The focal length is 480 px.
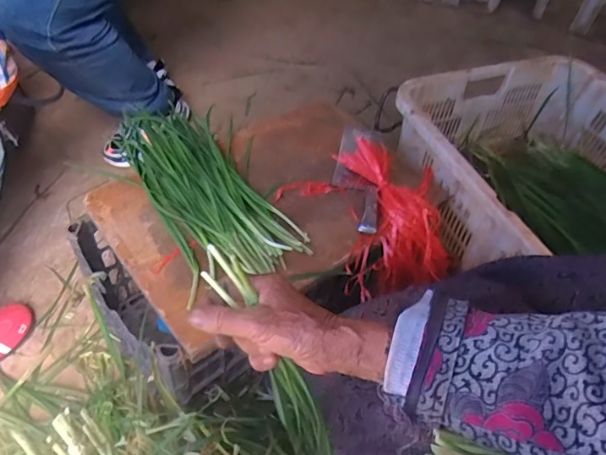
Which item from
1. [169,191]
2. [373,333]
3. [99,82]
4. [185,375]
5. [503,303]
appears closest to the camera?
[373,333]

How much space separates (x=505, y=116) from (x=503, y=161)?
19.8 cm

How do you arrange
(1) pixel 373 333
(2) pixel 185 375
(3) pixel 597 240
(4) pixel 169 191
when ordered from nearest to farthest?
(1) pixel 373 333 → (2) pixel 185 375 → (4) pixel 169 191 → (3) pixel 597 240

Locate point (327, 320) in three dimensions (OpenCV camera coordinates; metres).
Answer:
(0.020, 0.075, 0.388)

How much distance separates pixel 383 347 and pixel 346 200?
461 mm

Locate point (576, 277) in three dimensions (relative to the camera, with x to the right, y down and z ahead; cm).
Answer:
(28.7, 5.3, 49.9)

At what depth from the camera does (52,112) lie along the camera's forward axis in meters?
1.424

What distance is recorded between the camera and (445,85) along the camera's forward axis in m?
1.003

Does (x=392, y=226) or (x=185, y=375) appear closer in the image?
(x=185, y=375)

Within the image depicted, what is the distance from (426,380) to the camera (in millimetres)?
351

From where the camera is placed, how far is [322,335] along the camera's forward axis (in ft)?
1.244

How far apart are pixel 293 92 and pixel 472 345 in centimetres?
137.7

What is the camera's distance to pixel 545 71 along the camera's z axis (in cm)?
102.6

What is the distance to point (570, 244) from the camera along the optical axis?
856 millimetres

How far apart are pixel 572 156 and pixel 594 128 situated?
0.073m

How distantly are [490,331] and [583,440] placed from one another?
8.9 centimetres

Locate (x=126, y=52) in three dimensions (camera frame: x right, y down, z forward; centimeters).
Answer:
(-38.9, -38.6, 105.0)

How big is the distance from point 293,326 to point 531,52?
88.12 inches

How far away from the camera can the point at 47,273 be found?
1.032m

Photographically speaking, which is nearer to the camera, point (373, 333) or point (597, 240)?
point (373, 333)

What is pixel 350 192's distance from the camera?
83.4cm

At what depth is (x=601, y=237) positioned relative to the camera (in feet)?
2.822

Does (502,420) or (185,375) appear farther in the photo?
(185,375)
